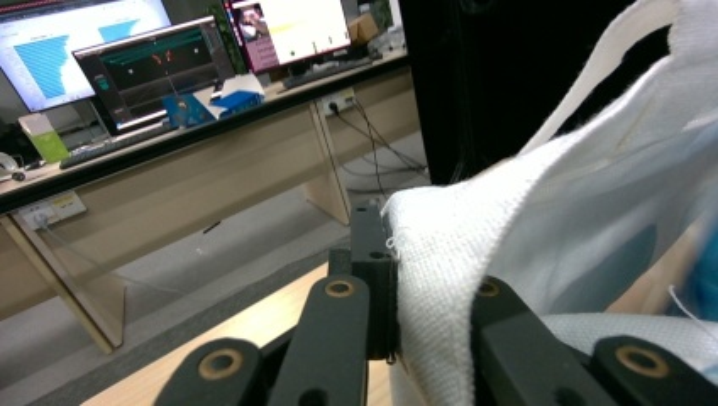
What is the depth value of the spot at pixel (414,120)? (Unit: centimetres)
204.6

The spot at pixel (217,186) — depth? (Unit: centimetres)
161.9

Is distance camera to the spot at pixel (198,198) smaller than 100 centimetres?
nope

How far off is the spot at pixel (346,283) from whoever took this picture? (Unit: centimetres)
7.5

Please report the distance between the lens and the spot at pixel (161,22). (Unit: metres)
4.277

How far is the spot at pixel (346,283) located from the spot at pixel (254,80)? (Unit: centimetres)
164.4

